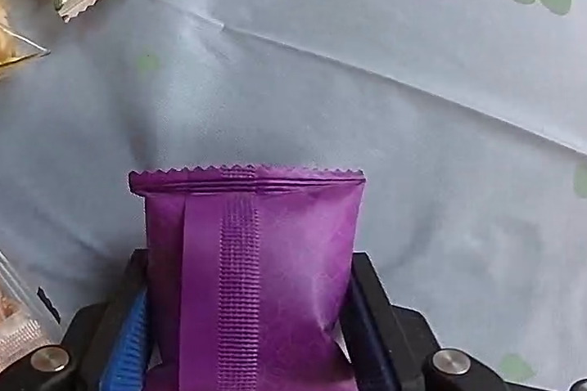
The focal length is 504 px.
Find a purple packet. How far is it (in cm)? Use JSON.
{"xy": [253, 288], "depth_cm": 9.6}
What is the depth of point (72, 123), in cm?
13.1
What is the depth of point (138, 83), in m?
0.136
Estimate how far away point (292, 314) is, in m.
0.095
